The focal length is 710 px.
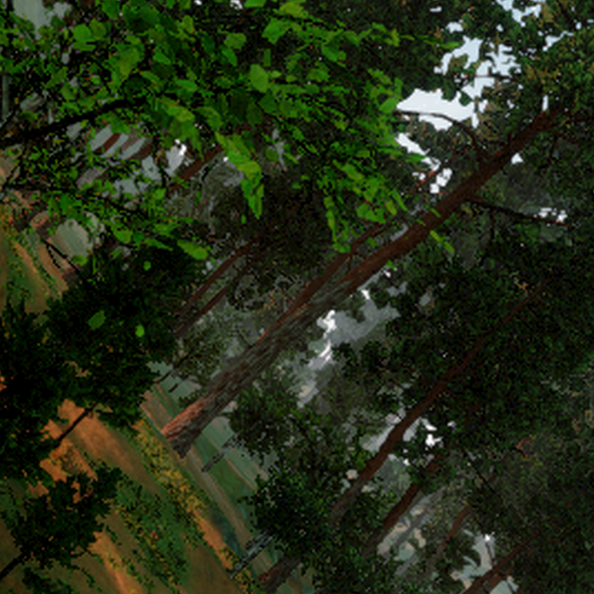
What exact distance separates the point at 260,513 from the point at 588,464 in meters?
27.7

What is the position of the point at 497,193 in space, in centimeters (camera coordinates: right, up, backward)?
(1630, 910, -6227)

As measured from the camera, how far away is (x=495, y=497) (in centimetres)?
5391

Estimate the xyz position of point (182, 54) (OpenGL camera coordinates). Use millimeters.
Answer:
(-1022, 2190, -6052)

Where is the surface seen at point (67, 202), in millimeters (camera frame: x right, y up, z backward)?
(-4095, 1676, -12084)

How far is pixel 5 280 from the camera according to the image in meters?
31.8

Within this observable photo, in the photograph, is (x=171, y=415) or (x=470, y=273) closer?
(x=470, y=273)

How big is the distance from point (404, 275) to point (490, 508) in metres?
19.3

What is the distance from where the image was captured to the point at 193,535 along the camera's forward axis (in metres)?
33.5

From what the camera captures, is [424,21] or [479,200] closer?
[479,200]

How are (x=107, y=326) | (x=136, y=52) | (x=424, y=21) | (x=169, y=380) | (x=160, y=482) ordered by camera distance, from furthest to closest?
(x=169, y=380) → (x=424, y=21) → (x=160, y=482) → (x=107, y=326) → (x=136, y=52)

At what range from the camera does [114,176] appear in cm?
2558

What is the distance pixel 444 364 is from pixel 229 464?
72.8ft

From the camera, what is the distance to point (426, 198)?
213ft

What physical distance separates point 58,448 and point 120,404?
5.62 meters

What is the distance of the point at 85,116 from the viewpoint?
9720 millimetres

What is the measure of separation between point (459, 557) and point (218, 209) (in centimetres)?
2813

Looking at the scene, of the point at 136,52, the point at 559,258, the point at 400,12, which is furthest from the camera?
the point at 400,12

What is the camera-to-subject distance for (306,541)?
110ft

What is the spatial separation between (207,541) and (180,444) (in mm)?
7080

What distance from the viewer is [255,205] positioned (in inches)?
276

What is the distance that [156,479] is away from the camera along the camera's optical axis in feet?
115
